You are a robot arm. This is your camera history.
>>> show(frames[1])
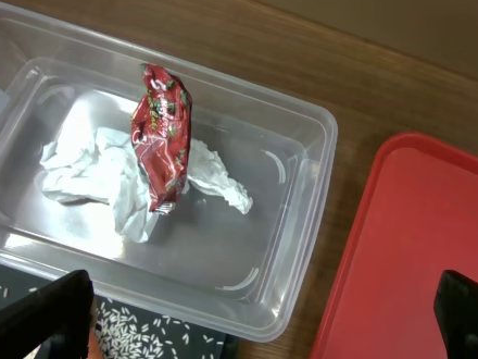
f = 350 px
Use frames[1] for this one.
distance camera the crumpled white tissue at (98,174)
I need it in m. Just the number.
0.330
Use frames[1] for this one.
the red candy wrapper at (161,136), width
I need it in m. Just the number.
0.054
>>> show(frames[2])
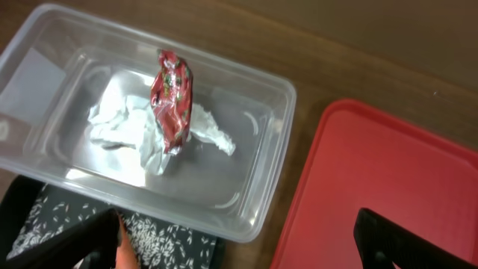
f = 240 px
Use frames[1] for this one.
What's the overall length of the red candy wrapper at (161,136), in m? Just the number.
0.123
